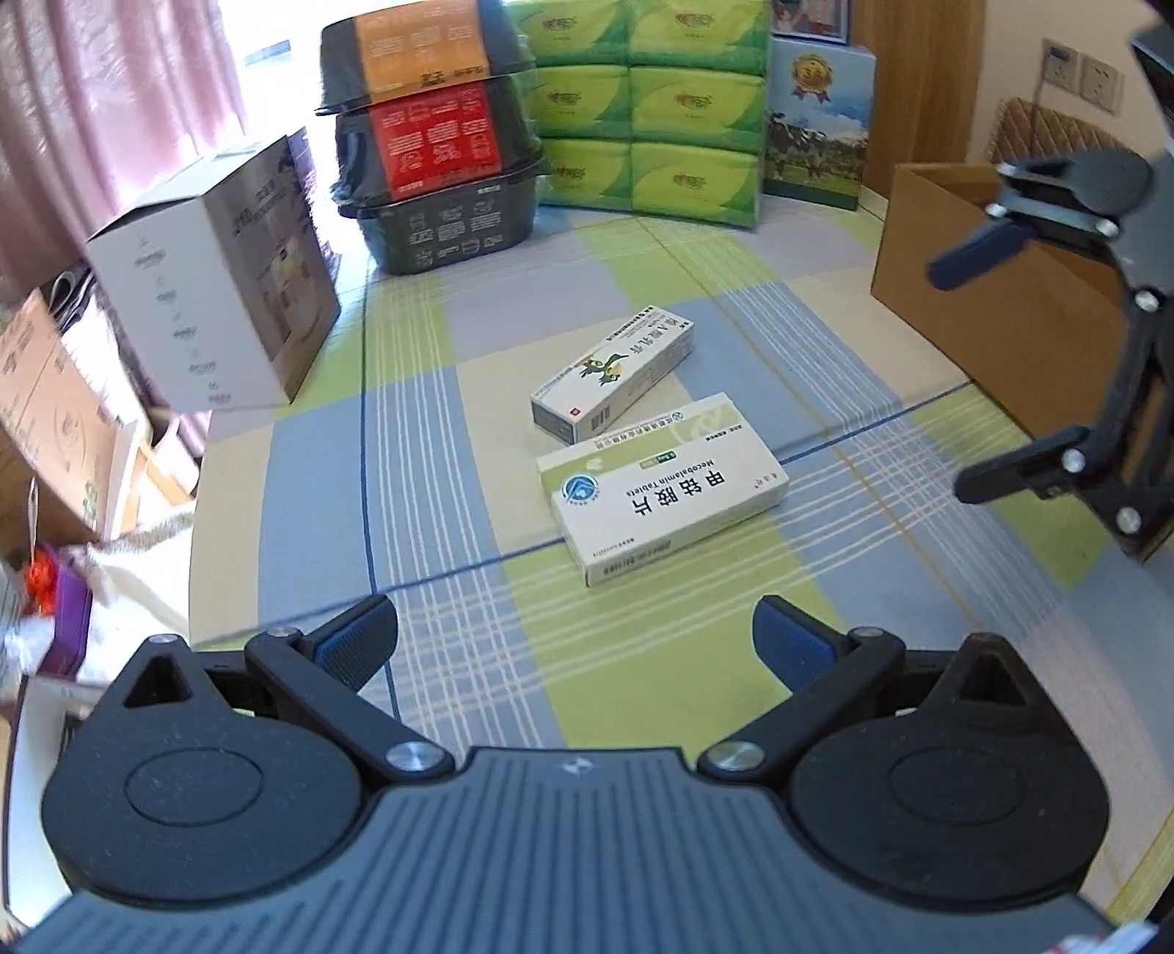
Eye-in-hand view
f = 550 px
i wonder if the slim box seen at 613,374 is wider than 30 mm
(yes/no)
Yes.

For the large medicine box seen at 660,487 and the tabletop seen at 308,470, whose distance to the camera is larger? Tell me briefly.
Farther: the tabletop

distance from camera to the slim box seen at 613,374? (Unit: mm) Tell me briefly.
Approximately 327 mm.

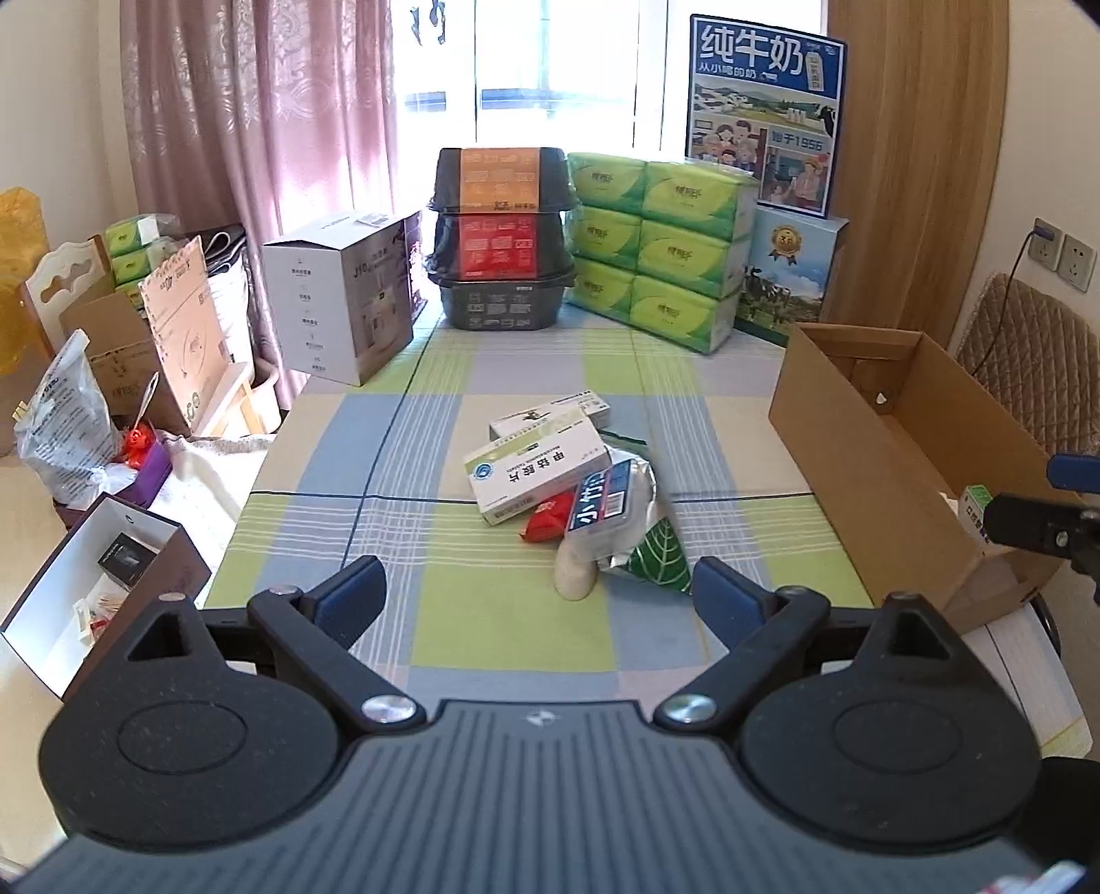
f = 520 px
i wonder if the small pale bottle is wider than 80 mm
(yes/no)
No.

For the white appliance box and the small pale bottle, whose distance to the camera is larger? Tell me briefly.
Farther: the white appliance box

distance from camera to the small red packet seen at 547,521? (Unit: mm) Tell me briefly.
Approximately 415 mm.

